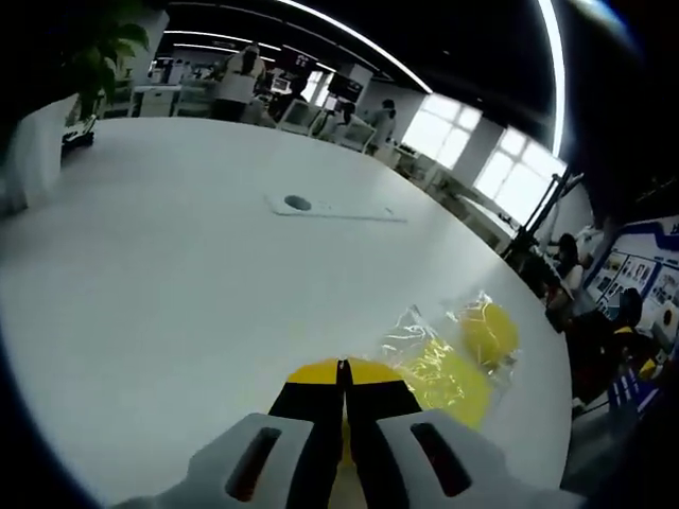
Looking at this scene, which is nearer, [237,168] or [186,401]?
[186,401]

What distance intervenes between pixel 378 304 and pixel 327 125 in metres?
3.43

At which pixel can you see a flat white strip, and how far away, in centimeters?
(334, 209), 35.5 centimeters

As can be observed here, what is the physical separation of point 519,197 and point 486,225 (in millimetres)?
2863

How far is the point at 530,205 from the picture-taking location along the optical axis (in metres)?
3.26

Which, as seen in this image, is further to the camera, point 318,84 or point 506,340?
point 318,84

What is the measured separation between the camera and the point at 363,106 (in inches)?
226.12

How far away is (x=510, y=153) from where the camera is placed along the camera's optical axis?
11.099ft

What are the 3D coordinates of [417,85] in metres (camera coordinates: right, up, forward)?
(1.961, 4.507, 4.478)

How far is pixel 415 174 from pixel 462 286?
4692 mm

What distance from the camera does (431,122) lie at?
451.4 centimetres

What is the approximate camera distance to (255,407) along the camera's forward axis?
10.1cm

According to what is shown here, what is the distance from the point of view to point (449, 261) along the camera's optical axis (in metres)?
0.40

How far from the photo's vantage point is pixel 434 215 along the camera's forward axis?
62.7 cm

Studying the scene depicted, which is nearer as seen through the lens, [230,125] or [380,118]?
[230,125]

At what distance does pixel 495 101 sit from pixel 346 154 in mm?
4439

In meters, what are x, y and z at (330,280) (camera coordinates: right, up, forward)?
(-0.013, -0.025, 0.221)

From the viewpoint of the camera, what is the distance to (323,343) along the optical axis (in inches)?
6.31
